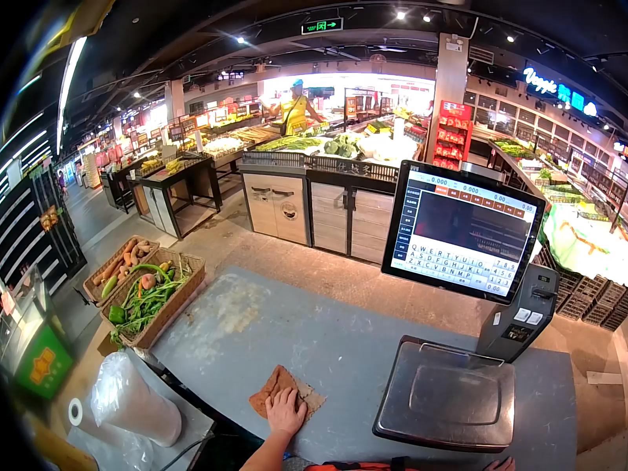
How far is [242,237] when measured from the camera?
2486mm

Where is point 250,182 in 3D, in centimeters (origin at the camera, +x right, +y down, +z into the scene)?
(-60.1, -50.0, 218.9)

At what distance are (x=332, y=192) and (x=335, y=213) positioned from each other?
0.584ft

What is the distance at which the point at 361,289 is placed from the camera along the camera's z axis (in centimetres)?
182.6

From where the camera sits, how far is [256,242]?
241.7 centimetres

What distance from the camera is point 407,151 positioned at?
1.817m

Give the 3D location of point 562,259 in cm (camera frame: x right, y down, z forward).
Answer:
(169.2, 12.9, 98.2)

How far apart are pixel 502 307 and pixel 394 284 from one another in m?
1.384

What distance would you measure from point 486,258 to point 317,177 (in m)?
1.561

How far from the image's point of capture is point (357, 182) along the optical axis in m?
1.728

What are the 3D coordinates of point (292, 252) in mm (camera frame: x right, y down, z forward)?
(-201, 156, 2219)

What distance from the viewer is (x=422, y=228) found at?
0.998 m

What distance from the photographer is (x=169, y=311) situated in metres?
0.737

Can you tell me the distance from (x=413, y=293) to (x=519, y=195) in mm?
1493

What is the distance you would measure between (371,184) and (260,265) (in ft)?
3.824

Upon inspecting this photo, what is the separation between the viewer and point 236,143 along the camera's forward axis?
10.055 feet

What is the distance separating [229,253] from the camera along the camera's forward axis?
2.276 meters
